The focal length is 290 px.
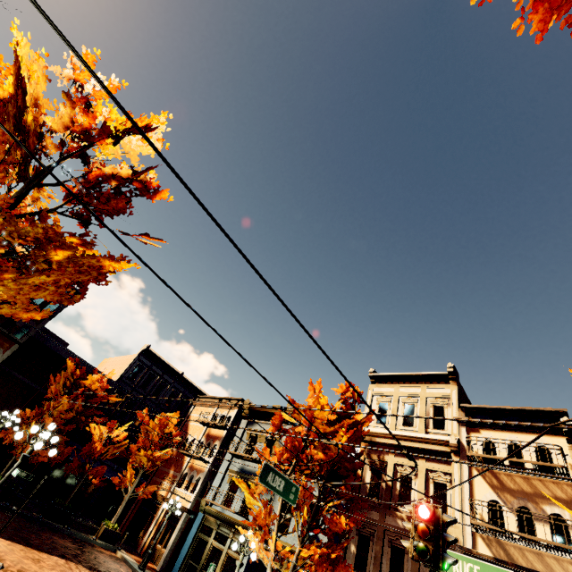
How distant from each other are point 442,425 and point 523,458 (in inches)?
156

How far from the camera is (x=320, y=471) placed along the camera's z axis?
48.0 ft

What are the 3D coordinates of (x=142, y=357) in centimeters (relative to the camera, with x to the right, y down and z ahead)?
(-1520, 763, 3031)

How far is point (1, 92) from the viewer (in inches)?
200

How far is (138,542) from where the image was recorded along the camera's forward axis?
70.5 ft

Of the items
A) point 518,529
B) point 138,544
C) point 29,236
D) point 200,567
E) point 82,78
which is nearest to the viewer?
point 29,236

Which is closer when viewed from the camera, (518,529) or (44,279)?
(44,279)

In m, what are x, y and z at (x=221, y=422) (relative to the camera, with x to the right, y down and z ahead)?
(-5.90, 12.41, 26.03)

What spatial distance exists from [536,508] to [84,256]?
17.8 metres

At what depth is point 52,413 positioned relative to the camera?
17.4 meters

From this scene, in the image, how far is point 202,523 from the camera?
747 inches

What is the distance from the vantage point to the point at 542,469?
12078mm

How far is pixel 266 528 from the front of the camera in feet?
39.1

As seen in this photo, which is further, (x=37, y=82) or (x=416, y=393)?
(x=416, y=393)

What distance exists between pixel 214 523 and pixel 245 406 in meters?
7.70

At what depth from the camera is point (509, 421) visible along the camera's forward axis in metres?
13.7

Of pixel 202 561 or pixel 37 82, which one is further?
pixel 202 561

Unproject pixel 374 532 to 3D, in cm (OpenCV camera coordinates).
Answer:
(417, 1166, 1354)

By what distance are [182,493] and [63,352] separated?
15349mm

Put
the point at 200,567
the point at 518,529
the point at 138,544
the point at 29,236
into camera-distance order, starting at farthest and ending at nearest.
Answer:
the point at 138,544
the point at 200,567
the point at 518,529
the point at 29,236

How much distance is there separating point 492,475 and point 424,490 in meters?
3.08

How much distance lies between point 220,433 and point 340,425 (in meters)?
14.7

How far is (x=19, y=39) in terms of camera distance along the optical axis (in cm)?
558
